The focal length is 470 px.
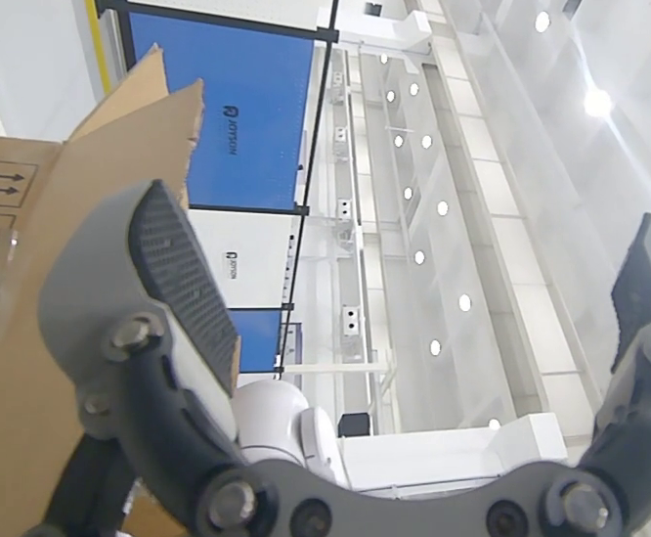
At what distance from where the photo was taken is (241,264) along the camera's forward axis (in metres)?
4.069

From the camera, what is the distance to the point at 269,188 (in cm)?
335.3

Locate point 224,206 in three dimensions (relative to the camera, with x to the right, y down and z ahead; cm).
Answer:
(-72.1, -44.8, 350.1)

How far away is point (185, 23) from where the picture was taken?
235.9 centimetres

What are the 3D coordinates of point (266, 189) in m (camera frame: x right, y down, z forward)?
(-0.411, -0.557, 3.354)

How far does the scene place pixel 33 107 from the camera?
6.186 feet

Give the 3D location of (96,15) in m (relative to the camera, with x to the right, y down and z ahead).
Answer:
(-1.116, -1.213, 2.260)

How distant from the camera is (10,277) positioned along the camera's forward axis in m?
0.256

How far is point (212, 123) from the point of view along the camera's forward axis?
2881mm

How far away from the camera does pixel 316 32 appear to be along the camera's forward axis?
93.48 inches

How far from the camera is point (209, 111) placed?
9.214ft

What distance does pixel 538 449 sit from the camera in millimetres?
6742
